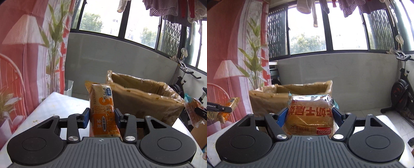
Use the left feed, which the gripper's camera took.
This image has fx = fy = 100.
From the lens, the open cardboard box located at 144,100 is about 24 cm away.
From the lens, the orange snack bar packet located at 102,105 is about 13 cm away.
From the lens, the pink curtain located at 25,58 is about 30 cm away.
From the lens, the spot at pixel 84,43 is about 132 cm away.
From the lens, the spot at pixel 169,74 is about 164 cm away.
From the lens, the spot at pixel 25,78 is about 33 cm away.
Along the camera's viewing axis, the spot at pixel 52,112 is 41 cm out.
